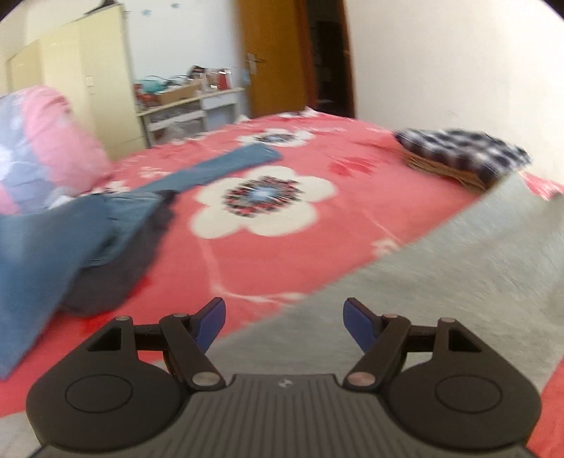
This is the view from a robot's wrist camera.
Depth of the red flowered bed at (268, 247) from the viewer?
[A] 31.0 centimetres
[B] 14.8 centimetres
A
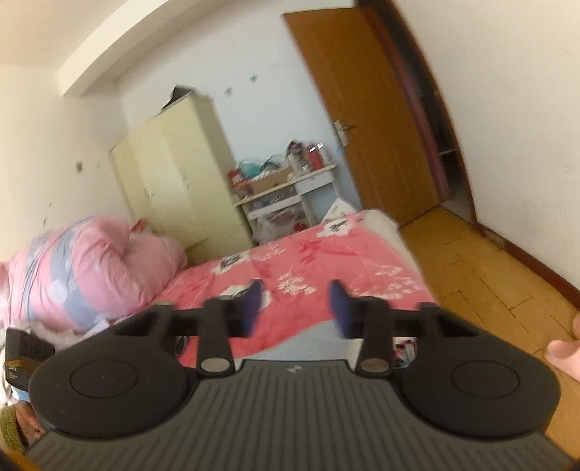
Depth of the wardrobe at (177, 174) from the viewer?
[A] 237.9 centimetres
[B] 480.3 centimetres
A
